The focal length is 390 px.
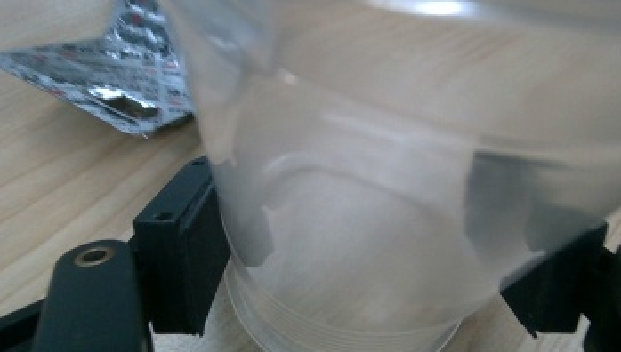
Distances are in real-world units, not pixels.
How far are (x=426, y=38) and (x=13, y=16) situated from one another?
16.7cm

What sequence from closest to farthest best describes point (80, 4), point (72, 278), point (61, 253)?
point (72, 278) → point (61, 253) → point (80, 4)

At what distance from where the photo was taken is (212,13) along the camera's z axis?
17.7 centimetres

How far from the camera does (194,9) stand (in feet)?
0.572

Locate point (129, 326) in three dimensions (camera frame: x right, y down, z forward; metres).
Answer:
(-0.025, 0.021, 0.054)

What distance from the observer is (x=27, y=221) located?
0.118 metres

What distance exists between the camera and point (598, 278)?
0.068 metres

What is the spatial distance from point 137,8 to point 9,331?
0.119 m

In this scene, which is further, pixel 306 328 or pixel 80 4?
pixel 80 4

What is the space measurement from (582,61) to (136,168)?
17.4 cm

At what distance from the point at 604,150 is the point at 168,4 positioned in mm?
179

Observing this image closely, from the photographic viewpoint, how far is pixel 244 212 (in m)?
0.096

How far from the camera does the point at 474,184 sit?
0.343ft

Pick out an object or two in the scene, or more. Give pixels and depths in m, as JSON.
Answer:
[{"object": "counter", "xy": [29, 192], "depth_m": 0.122}]

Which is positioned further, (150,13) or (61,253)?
(150,13)

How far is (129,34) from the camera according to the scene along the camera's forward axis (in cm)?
14.5

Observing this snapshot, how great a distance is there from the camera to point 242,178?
0.100 m

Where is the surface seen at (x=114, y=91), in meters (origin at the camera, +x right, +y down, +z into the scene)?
(-0.058, -0.025, 0.117)
